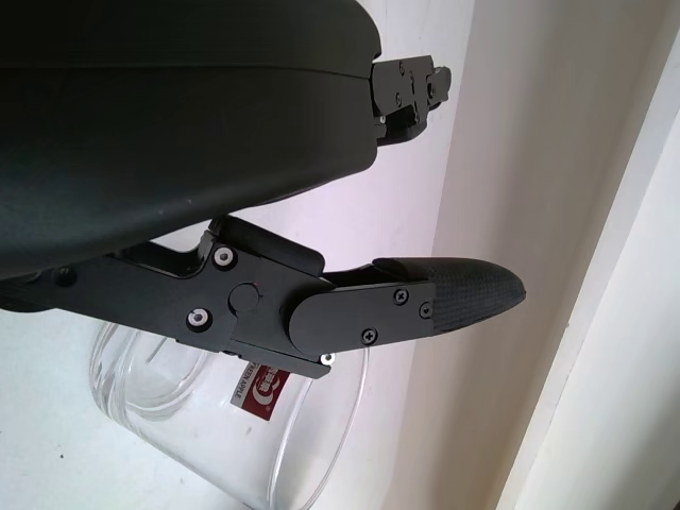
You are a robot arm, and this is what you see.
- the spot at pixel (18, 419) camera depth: 11.5 centimetres
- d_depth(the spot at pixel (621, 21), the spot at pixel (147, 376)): 9.5 centimetres
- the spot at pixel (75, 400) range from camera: 12.6 centimetres
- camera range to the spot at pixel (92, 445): 13.5 centimetres
